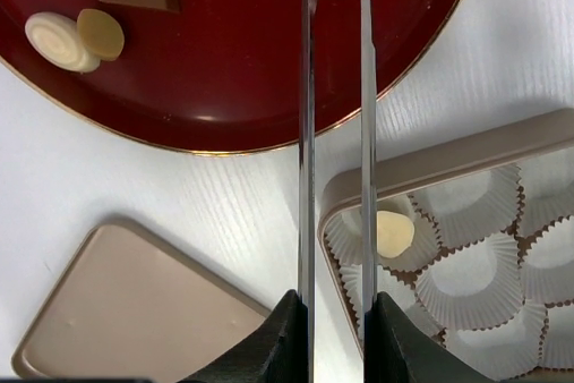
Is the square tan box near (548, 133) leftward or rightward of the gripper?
Right
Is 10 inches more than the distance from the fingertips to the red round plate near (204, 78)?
Yes
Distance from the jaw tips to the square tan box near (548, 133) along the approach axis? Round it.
~5 inches
